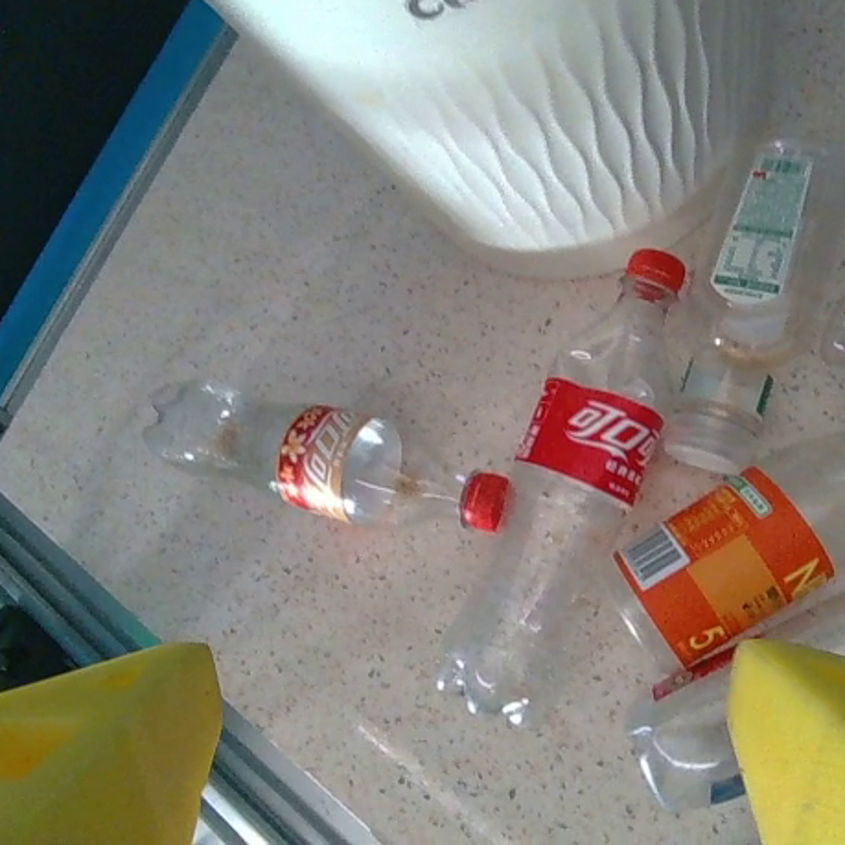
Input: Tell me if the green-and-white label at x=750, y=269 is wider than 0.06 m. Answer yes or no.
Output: No
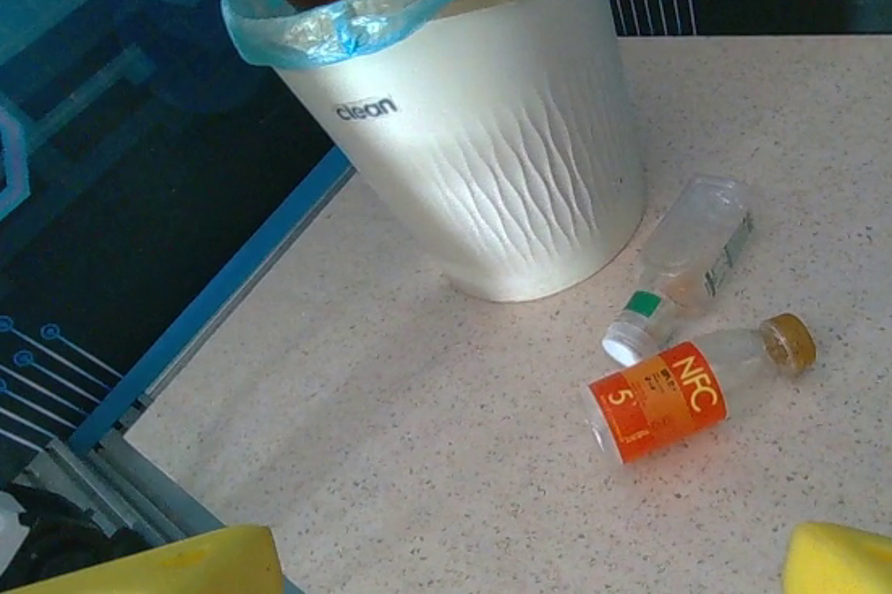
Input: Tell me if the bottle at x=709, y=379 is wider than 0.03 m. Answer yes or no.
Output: Yes
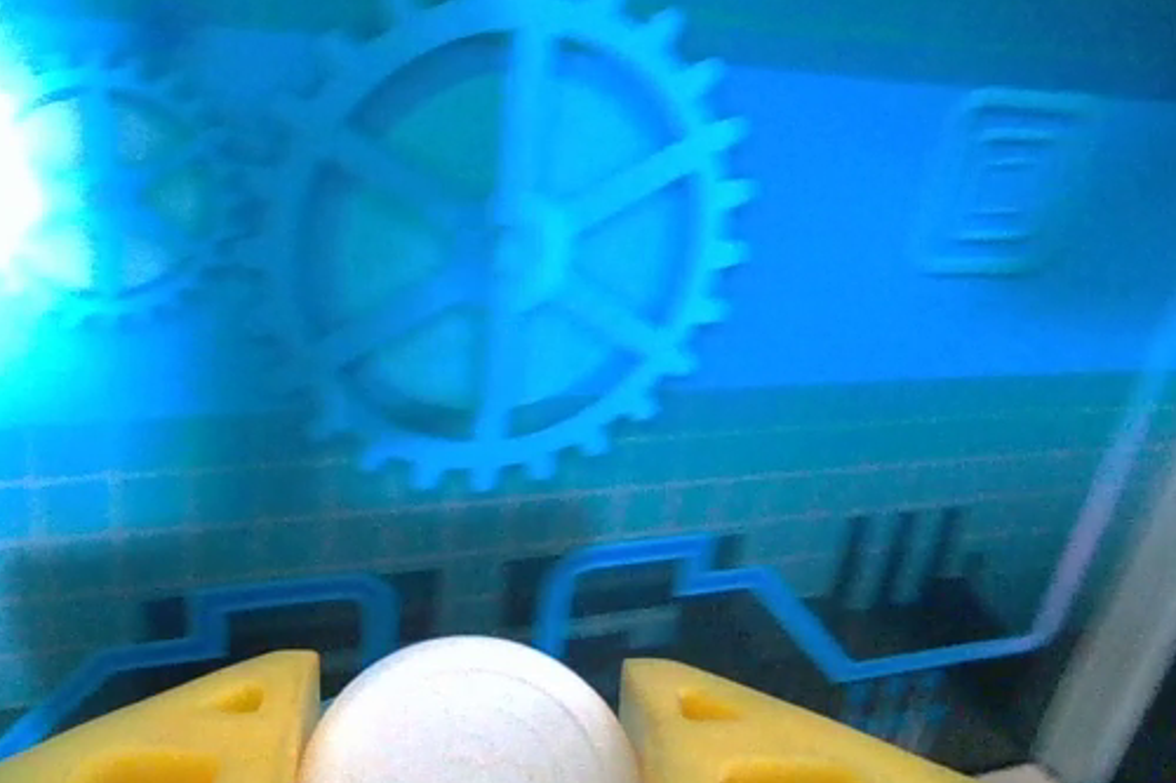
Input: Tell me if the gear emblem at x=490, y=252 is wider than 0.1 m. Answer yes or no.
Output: Yes
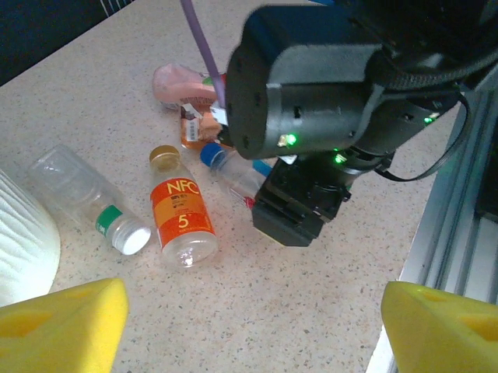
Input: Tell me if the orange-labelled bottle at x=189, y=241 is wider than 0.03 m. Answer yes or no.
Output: Yes
